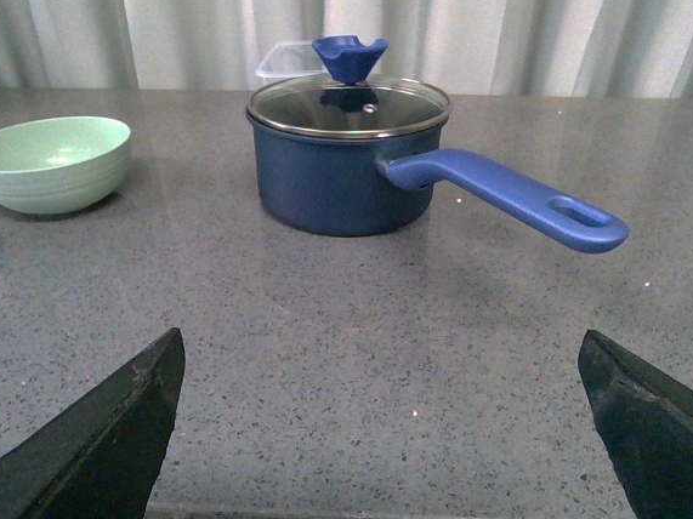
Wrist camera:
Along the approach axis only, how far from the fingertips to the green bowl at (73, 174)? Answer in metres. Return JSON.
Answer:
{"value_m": 0.281}
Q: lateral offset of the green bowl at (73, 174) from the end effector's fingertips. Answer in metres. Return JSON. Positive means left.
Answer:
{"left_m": 0.216}
